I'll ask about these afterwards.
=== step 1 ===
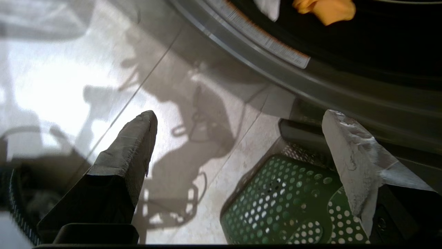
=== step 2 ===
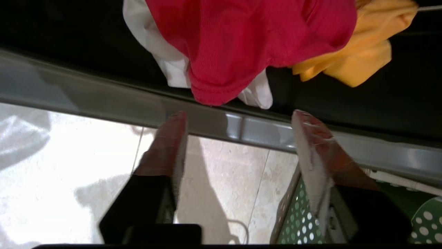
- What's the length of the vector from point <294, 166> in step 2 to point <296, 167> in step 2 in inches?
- 0.4 inches
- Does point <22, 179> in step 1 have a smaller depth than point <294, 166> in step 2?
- yes
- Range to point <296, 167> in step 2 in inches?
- 26.2 inches
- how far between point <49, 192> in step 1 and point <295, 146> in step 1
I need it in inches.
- 28.4 inches
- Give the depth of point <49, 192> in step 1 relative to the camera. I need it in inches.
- 21.6 inches
